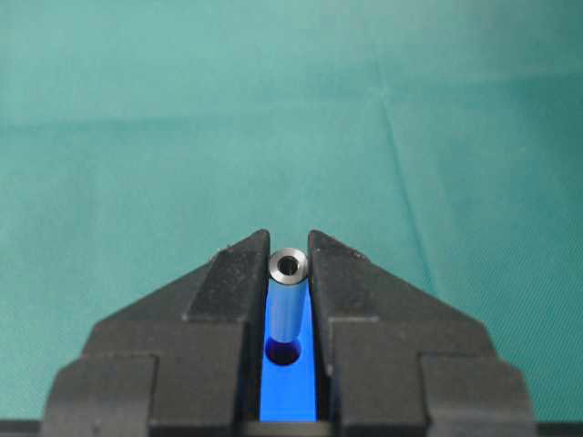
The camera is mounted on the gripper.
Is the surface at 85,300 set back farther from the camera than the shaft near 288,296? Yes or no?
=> Yes
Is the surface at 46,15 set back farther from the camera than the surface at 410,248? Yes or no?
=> Yes
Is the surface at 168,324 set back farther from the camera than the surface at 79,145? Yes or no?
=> No
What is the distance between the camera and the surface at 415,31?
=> 0.367 meters
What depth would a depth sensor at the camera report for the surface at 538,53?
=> 0.359 meters
